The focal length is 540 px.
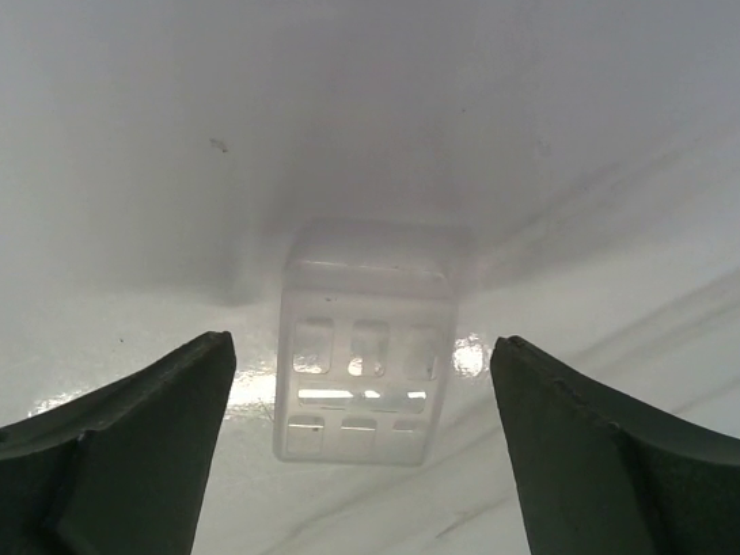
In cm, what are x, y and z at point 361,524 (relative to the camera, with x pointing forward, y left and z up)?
(19.9, 0.3, -9.3)

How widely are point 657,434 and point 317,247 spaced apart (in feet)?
0.336

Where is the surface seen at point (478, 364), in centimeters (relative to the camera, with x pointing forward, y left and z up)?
(17.6, -3.6, -2.9)

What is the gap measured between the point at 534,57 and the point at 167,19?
9.4 cm

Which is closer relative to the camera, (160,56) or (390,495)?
(160,56)

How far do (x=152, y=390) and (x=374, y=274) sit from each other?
7.8 centimetres

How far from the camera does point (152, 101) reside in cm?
13.8

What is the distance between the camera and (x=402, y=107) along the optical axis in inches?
5.64

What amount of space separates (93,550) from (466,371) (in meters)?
0.125

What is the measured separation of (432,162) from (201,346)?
79 millimetres

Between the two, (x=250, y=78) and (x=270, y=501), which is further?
(x=270, y=501)

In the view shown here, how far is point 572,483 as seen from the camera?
0.093m

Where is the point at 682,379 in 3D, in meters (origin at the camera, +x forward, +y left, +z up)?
(0.185, -0.110, -0.036)

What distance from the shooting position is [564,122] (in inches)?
5.84

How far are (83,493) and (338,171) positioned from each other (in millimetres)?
101

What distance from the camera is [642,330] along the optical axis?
17.6 centimetres

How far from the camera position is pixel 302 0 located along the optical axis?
13.2 cm

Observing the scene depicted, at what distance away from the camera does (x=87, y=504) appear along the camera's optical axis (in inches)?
2.85

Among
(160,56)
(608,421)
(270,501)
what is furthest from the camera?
(270,501)

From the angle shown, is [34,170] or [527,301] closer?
[34,170]

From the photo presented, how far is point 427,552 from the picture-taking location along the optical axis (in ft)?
0.681

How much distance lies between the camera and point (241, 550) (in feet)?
0.655

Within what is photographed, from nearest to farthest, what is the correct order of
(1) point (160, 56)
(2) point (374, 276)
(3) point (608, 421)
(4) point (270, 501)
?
(3) point (608, 421)
(1) point (160, 56)
(2) point (374, 276)
(4) point (270, 501)
